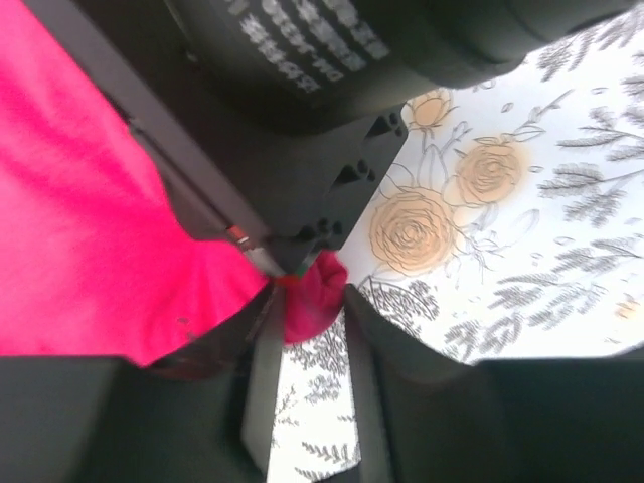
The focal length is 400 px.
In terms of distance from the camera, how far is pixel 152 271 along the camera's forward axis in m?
0.169

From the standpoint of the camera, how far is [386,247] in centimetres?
18.6

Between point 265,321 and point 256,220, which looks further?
point 265,321

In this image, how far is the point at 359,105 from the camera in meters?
0.067

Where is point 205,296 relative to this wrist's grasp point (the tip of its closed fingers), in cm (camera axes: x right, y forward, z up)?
(-4.5, 1.9, -0.4)

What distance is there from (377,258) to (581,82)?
111 mm

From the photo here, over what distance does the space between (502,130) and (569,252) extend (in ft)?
0.215

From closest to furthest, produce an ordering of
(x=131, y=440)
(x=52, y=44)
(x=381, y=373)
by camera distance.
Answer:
(x=131, y=440)
(x=381, y=373)
(x=52, y=44)

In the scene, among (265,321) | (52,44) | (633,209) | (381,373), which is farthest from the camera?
(633,209)

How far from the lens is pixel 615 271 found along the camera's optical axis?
0.595 feet

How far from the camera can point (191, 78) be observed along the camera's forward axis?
2.67 inches

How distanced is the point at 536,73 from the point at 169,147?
15.3cm

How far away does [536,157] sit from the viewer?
0.553ft

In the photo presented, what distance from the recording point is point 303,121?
0.246 ft

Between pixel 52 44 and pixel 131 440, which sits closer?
pixel 131 440

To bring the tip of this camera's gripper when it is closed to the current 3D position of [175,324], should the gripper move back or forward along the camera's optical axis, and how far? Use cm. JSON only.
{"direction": "forward", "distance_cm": 2.2}

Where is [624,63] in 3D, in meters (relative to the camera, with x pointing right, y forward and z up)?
(0.123, 0.155, 0.072)

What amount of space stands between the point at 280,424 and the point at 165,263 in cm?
11.8

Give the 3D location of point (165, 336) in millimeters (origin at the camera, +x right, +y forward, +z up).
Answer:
(-65, 172, -40)

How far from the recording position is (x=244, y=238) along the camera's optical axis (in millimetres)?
92

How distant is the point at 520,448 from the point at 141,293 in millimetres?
167

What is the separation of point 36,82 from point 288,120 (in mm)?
136

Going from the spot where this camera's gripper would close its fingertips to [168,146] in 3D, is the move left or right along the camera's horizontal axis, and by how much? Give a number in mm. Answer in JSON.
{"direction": "left", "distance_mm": 26}

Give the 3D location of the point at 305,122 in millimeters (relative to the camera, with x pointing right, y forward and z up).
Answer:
(-2, 75, 23)

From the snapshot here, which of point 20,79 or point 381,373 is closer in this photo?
point 381,373

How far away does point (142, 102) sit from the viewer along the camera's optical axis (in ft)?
0.222

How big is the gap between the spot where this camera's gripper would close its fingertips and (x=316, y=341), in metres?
0.064
